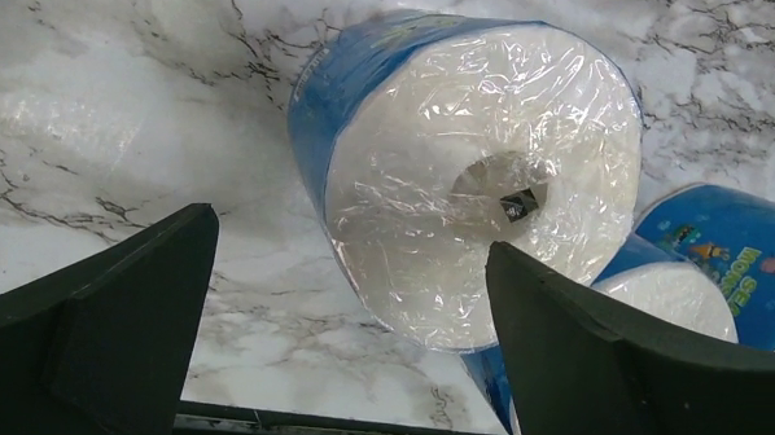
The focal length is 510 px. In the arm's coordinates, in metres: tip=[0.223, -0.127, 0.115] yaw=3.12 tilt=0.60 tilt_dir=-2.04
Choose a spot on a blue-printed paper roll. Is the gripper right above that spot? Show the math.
Blue-printed paper roll: at (721, 227)
Going straight down, the gripper lands at: (339, 250)
Error right in the image ≈ 0.229 m
Error up in the image ≈ -0.044 m (as if seen from straight overhead; perspective puts the point's pixel above the landing spot)
Image right, in the arm's axes = (cos(yaw), sin(yaw)) = (cos(3.12), sin(3.12)) = (-1.000, 0.022)
Image up, in the arm's axes = (-sin(yaw), cos(yaw)) = (-0.022, -1.000)
Move = error right × image right + error up × image up = 0.229 × (-1.000, 0.022) + (-0.044) × (-0.022, -1.000) = (-0.228, 0.049) m
Target = tip + move = (0.223, -0.127) + (-0.228, 0.049) = (-0.005, -0.078) m
Distance to move = √((-0.228)² + 0.049²) = 0.233 m
Lined up (within 0.02 m)? 0.233 ≥ 0.02, so no
